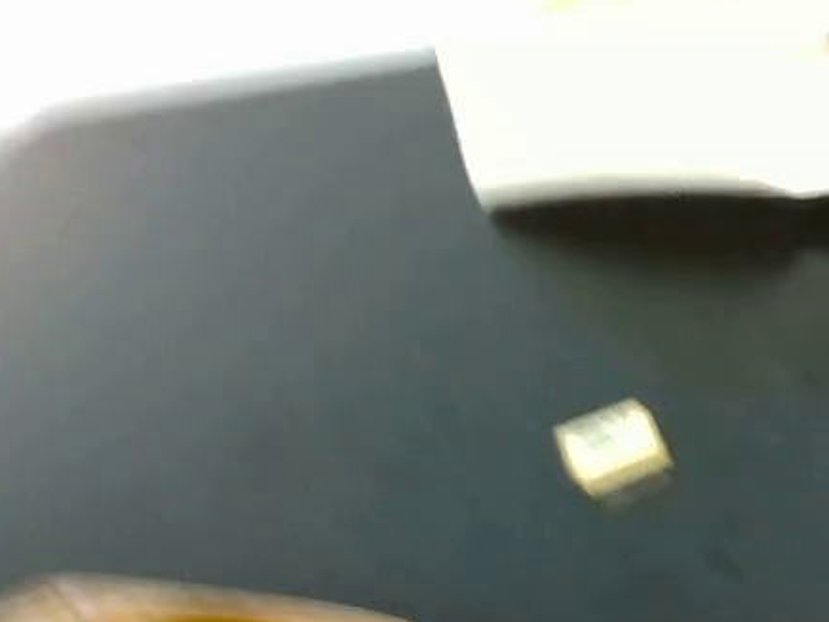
Operator: How far should the jaws open to grab the eraser seen at (611, 451)? Report lengths in cm. Format: JSON
Robot: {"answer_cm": 3.8}
Operator: Which has the larger distance to the camera, the eraser seen at (611, 451) or the case seen at (668, 99)? Format: JSON
Robot: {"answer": "case"}
